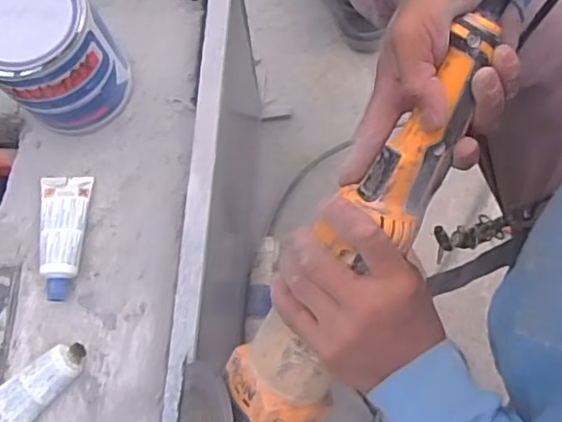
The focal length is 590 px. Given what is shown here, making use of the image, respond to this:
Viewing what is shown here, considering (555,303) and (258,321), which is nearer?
(555,303)

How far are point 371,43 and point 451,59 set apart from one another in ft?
2.12

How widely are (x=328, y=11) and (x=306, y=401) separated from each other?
2.534 ft

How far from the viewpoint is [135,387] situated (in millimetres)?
518

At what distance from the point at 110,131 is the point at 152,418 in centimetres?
25.9

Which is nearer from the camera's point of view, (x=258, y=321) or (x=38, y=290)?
(x=38, y=290)

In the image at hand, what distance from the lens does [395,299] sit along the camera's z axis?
35.7cm

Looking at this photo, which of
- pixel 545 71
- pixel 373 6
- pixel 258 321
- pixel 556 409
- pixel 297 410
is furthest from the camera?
pixel 258 321

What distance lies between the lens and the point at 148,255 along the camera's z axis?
1.758 feet

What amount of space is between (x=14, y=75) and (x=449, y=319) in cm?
71.3

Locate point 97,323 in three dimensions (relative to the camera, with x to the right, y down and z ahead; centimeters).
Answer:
(-16.1, 9.8, 52.6)

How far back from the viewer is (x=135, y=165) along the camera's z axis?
1.789ft

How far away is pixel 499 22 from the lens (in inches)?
13.58

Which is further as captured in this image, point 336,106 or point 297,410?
point 336,106

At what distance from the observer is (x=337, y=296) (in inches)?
14.40

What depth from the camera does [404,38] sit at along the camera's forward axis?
1.123ft

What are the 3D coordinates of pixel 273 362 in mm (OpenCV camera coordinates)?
(-5, 104, 414)

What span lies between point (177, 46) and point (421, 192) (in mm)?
308

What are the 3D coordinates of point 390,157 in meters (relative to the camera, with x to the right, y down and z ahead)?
(0.070, -0.034, 0.373)

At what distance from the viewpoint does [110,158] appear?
0.55 m

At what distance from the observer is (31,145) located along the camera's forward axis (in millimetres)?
561

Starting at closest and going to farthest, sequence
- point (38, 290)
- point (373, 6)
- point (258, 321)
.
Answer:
point (38, 290)
point (373, 6)
point (258, 321)

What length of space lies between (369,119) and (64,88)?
24.7 centimetres
